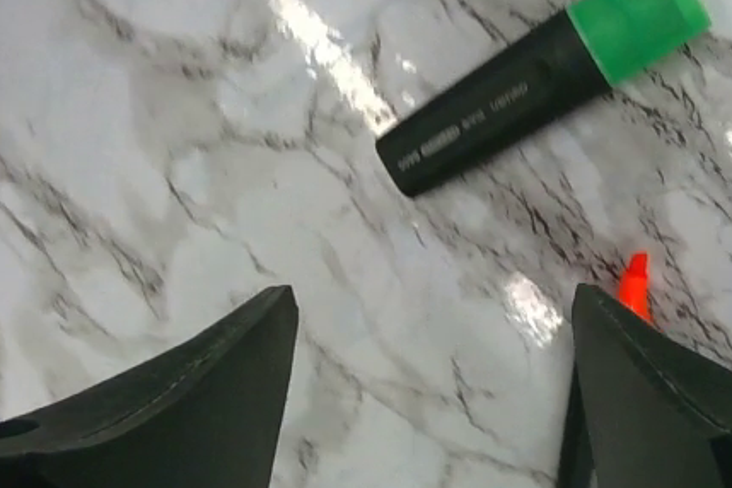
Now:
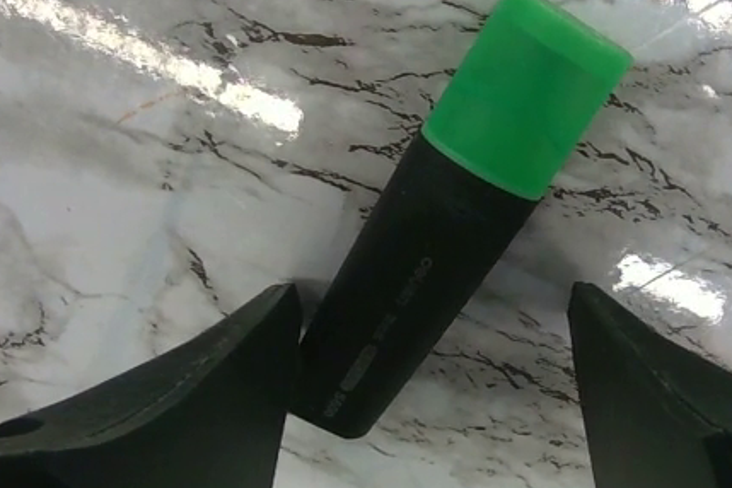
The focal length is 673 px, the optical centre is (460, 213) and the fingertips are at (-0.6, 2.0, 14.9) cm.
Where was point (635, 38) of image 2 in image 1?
[717, 16]
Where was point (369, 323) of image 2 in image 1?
[463, 112]
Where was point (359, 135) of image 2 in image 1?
[519, 5]
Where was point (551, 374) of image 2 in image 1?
[562, 232]
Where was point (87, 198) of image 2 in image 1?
out of view
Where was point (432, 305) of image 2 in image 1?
[509, 128]
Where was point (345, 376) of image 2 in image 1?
[427, 141]
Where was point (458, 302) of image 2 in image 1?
[530, 128]
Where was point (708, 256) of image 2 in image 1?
[705, 190]
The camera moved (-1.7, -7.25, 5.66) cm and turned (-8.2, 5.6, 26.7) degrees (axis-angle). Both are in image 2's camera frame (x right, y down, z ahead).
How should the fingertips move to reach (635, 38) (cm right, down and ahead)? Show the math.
Same point in image 1: (717, 16)
Lens distortion: small
Corrected for the turn = (717, 16) rotated by (8.2, -5.6, -26.7) degrees = (519, -170)
Shift in y = -170 - 38 = -208 px
Pixels from centre = -170 - 213 = -383 px
Depth = (focal length * move down - pixels from centre * move ahead) / shift = (673 * (-7.25) - (-383) * 5.66) / (-208) = (-4879.25 - (-2167.78)) / (-208) = -2711.47 / (-208) = 13.0 cm
Right of the camera = (x - centre x) * depth / focal length = (635 - 460) * 13.0 / 673 = 3.4 cm
Down from the camera = (y - centre y) * depth / focal length = (38 - 213) * 13.0 / 673 = -3.4 cm
From the fingertips = (right, down, depth) - fingertips = (3.4, -3.4, 13.0) - (-0.6, 2.0, 14.9) = (4.0, -5.4, -1.9) cm
Is that point where the fingertips would close? no
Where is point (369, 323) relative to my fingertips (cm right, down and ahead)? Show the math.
Same point in image 1: (463, 112)
Lens distortion: small
Corrected for the turn = (463, 112) rotated by (8.2, -5.6, -26.7) degrees = (328, 38)
Shift in y = 38 - 323 = -285 px
Pixels from centre = 38 - 213 = -175 px
Depth = (focal length * move down - pixels from centre * move ahead) / shift = (673 * (-7.25) - (-175) * 5.66) / (-285) = (-4879.25 - (-990.5)) / (-285) = -3888.75 / (-285) = 13.6 cm
Right of the camera = (x - centre x) * depth / focal length = (369 - 460) * 13.6 / 673 = -1.8 cm
Down from the camera = (y - centre y) * depth / focal length = (323 - 213) * 13.6 / 673 = 2.2 cm
From the fingertips = (right, down, depth) - fingertips = (-1.8, 2.2, 13.6) - (-0.6, 2.0, 14.9) = (-1.2, 0.2, -1.3) cm
Is that point where the fingertips would close? yes
